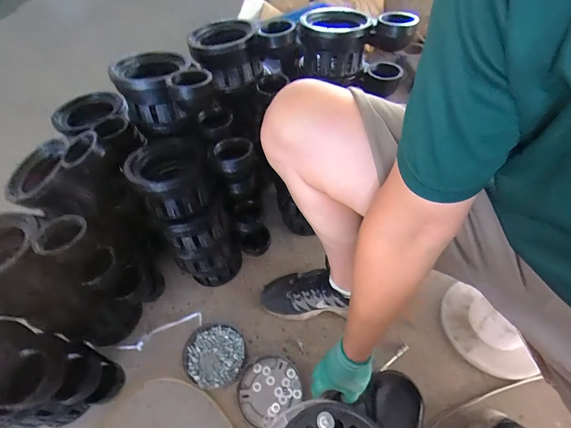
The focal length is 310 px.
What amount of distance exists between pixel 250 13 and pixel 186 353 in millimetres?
1280

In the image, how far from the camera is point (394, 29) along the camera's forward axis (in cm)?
56.7

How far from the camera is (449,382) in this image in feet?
2.031

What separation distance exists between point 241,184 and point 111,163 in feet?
0.783

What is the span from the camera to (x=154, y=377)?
0.669 m

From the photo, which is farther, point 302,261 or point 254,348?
point 302,261

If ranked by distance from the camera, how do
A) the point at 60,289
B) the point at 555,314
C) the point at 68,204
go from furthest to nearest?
the point at 68,204
the point at 60,289
the point at 555,314

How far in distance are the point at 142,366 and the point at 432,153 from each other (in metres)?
0.721

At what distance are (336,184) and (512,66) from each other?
237mm

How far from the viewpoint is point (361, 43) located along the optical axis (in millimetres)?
613

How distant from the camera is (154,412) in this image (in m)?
0.601

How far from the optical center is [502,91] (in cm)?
21.6

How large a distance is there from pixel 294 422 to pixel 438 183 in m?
0.305

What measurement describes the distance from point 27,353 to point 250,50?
640mm

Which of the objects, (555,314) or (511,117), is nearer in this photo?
(511,117)

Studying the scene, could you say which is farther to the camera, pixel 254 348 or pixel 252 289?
pixel 252 289

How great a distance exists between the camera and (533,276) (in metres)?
0.325

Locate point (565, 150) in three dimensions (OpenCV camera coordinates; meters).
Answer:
(0.189, -0.043, 0.207)

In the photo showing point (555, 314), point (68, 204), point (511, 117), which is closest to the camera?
point (511, 117)

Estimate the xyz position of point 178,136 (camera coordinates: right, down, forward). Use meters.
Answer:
(-0.217, -0.157, 0.620)

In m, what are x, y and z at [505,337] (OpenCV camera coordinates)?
(0.425, 0.239, 0.591)

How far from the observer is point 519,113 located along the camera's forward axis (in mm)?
222

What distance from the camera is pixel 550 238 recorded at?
275 millimetres
